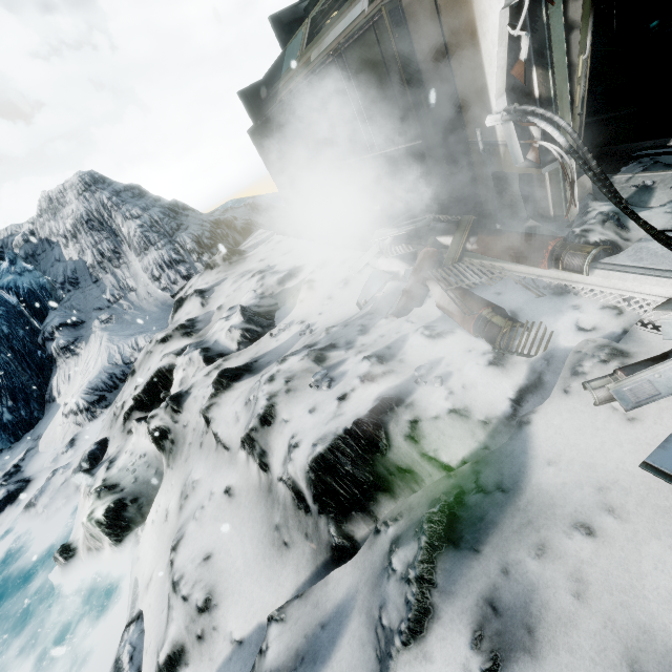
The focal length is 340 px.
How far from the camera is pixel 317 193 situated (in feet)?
27.6

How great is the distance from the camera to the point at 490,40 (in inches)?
107

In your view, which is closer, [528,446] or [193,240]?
[528,446]

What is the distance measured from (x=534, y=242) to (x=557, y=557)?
8.91 feet

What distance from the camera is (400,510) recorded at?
2600mm

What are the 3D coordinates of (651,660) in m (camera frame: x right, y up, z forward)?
(1.39, -1.43, 1.48)

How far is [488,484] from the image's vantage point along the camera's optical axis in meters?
2.38

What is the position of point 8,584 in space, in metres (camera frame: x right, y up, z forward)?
(-5.38, -4.08, 5.52)

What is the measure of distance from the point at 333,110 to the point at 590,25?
12.8 ft

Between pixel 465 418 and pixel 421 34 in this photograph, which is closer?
pixel 465 418

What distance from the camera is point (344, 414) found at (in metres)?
2.96

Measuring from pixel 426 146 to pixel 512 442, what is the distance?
397cm

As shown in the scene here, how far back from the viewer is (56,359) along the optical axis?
1058 centimetres

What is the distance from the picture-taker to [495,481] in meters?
2.38

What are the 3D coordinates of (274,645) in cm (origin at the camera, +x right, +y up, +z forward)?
(-43, -219, 238)

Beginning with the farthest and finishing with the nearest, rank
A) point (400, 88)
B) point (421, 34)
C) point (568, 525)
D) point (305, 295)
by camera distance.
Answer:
point (305, 295), point (400, 88), point (421, 34), point (568, 525)

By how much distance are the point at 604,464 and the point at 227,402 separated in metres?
3.80

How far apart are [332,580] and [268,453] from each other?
1.17 meters

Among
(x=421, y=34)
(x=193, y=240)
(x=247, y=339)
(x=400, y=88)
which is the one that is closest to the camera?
(x=421, y=34)

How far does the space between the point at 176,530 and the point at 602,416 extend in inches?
171

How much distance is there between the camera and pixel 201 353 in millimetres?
5730

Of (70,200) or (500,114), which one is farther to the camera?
(70,200)

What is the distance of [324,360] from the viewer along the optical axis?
3730mm
